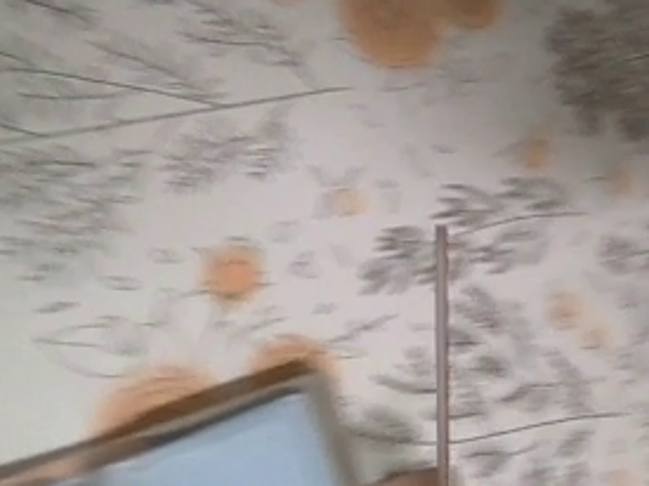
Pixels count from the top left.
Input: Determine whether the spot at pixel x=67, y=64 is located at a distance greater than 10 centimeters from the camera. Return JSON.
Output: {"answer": true}
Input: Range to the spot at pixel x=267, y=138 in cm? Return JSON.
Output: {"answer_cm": 29.9}
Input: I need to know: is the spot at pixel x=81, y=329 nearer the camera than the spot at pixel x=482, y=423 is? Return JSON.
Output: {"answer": true}
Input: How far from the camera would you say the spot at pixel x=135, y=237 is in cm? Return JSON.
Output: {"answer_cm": 27.1}
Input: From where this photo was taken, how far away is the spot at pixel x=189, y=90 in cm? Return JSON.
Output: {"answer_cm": 29.0}
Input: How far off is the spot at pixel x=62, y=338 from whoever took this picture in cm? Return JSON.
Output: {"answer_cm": 25.4}
